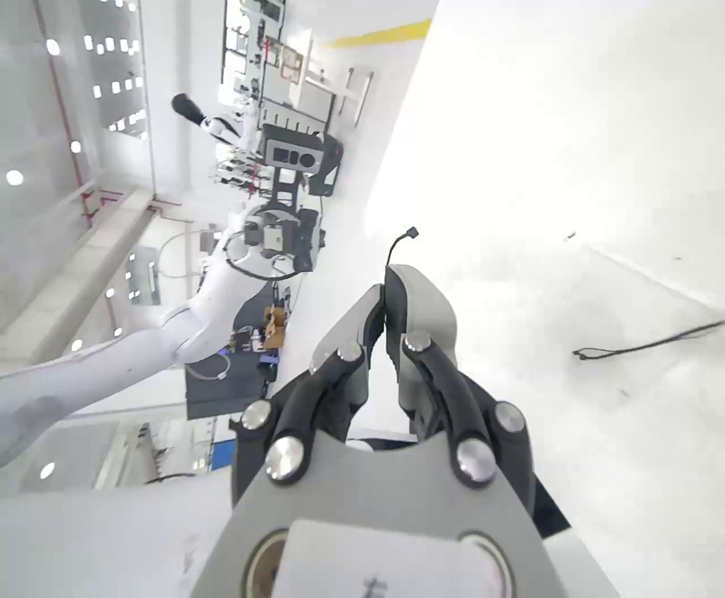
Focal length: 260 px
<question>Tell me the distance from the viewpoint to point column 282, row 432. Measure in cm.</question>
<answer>The depth is 6.1 centimeters.</answer>
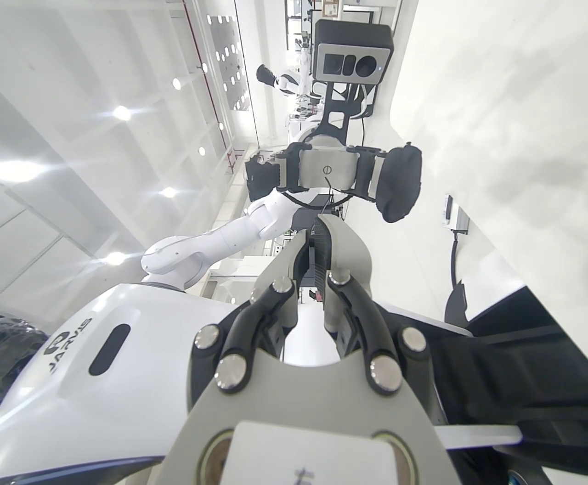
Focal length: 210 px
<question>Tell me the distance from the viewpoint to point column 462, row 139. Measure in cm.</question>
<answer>The depth is 29.1 centimeters.</answer>
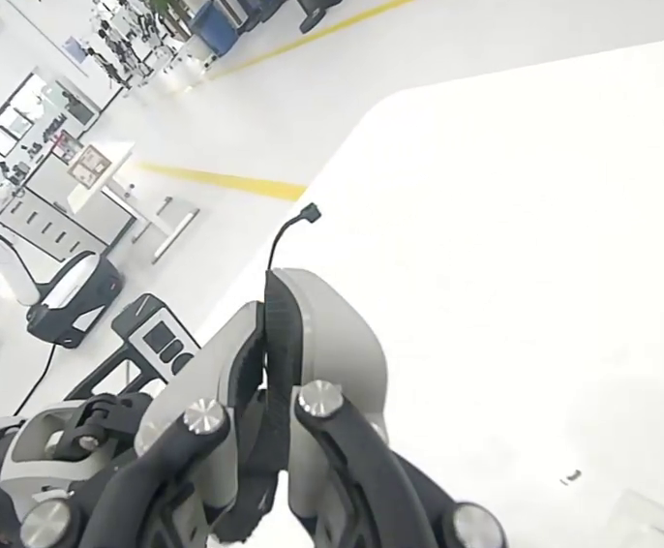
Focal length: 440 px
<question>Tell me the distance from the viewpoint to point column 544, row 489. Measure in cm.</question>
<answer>The depth is 27.7 centimeters.</answer>
